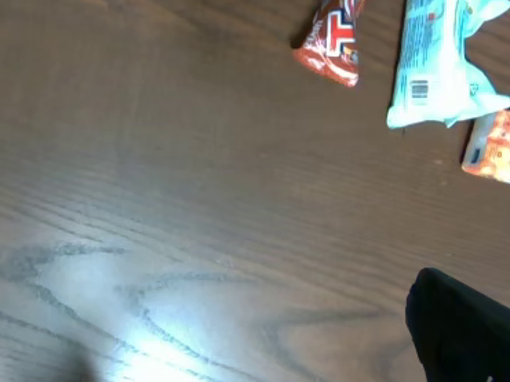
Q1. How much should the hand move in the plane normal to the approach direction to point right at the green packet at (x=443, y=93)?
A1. 18.3 centimetres right, 4.4 centimetres down

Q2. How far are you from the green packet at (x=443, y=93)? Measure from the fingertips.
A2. 30.2 centimetres

